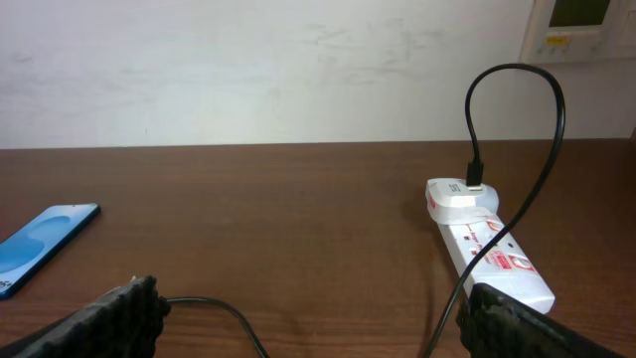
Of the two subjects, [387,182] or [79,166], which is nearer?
[387,182]

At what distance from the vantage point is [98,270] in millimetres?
348

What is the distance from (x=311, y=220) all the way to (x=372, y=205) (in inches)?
3.44

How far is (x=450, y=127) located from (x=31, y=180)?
2.449 feet

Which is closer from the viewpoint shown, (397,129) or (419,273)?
(419,273)

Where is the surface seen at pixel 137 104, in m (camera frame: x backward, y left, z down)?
(-0.610, 0.338, -0.139)

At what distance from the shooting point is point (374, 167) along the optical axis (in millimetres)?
533

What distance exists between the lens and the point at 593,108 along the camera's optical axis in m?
0.58

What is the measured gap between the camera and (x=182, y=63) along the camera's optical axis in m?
0.57

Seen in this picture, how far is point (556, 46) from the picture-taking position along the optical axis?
0.52 meters

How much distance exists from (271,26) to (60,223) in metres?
0.42

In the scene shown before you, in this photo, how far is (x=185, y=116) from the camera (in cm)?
61.7

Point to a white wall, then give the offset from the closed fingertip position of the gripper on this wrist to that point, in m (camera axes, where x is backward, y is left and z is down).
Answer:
(297, 69), offset (-0.471, 0.030, -0.226)

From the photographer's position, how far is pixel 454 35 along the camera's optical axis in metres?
0.53

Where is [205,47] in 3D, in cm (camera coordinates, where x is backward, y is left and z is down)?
(-55.5, 19.0, -22.6)

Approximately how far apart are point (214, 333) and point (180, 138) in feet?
1.50

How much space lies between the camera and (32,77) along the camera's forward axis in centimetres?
59.2

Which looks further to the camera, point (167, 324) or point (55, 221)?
point (55, 221)
